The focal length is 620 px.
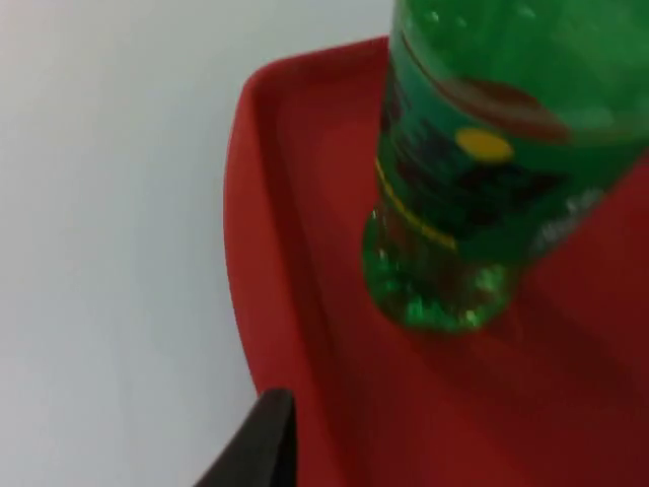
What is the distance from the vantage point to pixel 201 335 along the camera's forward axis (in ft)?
0.850

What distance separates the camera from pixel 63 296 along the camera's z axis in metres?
0.266

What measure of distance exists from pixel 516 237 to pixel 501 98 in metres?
0.049

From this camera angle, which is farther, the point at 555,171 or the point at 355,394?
the point at 355,394

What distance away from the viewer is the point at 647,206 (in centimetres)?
27.3

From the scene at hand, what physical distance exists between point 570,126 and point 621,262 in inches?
6.92

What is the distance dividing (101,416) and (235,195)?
10.3 centimetres

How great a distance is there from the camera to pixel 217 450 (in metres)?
0.242

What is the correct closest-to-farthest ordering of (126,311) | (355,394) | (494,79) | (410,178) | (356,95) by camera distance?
(494,79)
(410,178)
(355,394)
(126,311)
(356,95)

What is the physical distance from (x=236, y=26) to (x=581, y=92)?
0.245 m

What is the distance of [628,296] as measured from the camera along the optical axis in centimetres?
25.8

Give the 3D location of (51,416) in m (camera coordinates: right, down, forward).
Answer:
(-0.108, 0.062, 0.248)

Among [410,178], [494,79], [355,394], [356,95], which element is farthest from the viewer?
[356,95]

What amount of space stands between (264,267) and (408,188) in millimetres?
100

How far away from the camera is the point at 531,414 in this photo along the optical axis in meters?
0.242

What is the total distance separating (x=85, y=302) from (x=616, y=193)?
0.235 meters

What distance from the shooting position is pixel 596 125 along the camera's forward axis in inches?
4.30

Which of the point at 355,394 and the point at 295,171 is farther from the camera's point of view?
the point at 295,171

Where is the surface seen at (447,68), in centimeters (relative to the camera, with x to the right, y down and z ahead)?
(2.3, -3.6, 11.5)

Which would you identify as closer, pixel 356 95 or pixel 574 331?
pixel 574 331

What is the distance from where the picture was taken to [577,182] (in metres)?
0.124

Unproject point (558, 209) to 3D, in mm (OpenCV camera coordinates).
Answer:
(52, -11, 137)

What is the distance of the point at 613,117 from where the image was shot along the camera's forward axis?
0.108 meters
